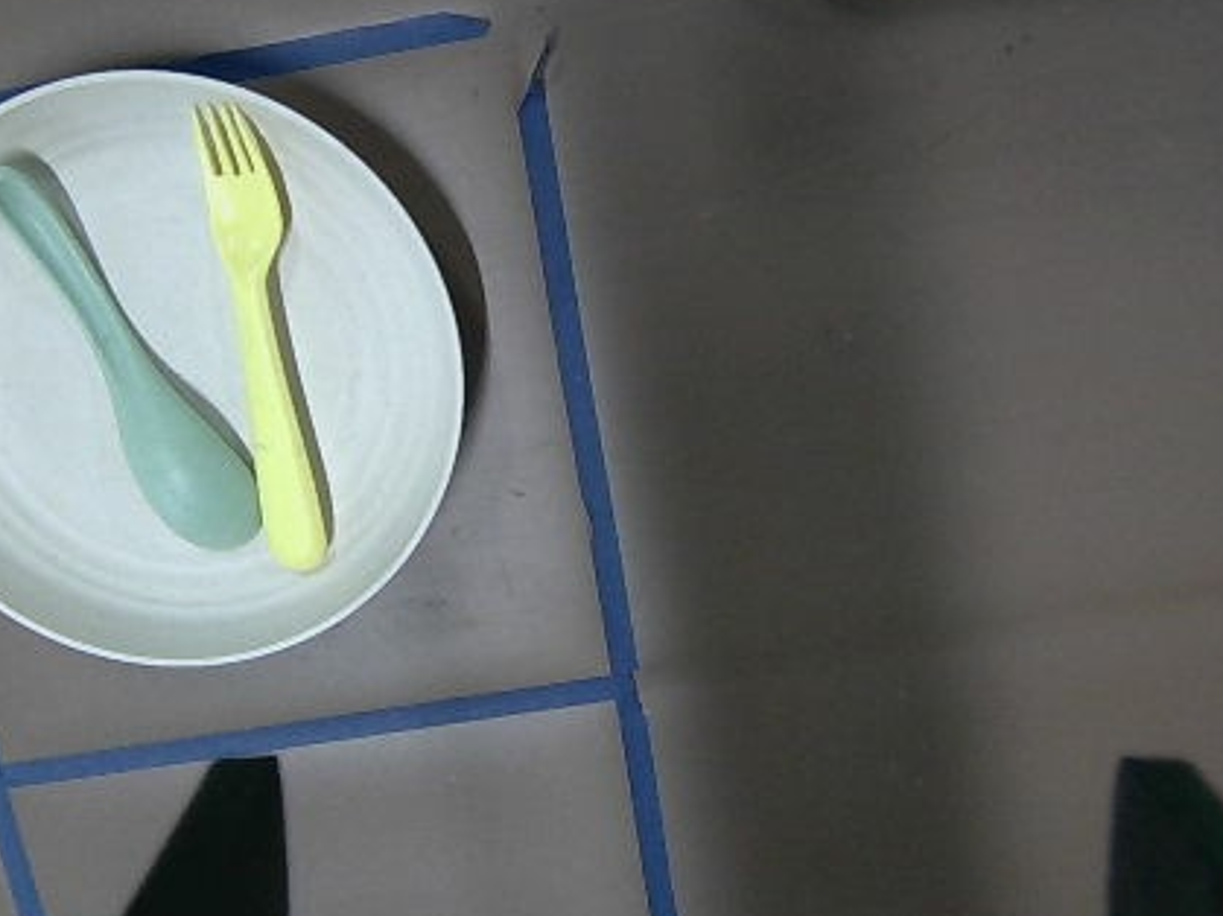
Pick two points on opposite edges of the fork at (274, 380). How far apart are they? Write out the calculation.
Actual size: about 16.2 cm
Edge pixels: (228, 102), (306, 571)
Size in pixels = sqrt((306 - 228)^2 + (571 - 102)^2) = 475 px
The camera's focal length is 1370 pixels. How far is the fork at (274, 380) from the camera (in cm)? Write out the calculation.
Depth = focal length * actual size / size in pixels = 1370 * 16.2 / 475 = 46.7 cm
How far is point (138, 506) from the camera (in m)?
0.48
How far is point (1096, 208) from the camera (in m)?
0.46
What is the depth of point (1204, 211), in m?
0.46
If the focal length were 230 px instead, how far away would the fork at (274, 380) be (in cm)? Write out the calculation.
Depth = focal length * actual size / size in pixels = 230 * 16.2 / 475 = 7.8 cm
